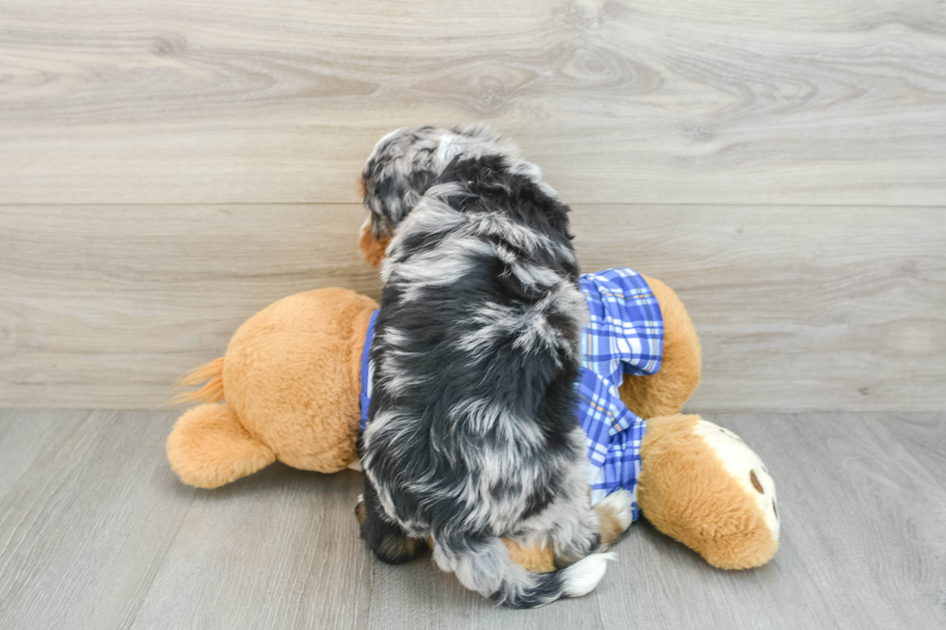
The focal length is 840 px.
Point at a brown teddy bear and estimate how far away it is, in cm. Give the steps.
Pixel: (326, 411)
Opposite edges: (186, 377), (770, 479)
Span in the image = √((770 − 186)² + (479 − 377)²) = 593 px
Physical span ≈ 42.0 cm
Distance = focal length × physical span / span in the image = 840 × 42.0 / 593 = 59.5 cm
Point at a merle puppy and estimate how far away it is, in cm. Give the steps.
Pixel: (474, 366)
Opposite edges: (451, 130), (501, 601)
Span in the image = √((501 − 451)² + (601 − 130)²) = 474 px
Physical span ≈ 27.9 cm
Distance = focal length × physical span / span in the image = 840 × 27.9 / 474 = 49.4 cm
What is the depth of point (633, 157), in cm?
64.5
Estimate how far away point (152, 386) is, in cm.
72.9
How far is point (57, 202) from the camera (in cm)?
66.8
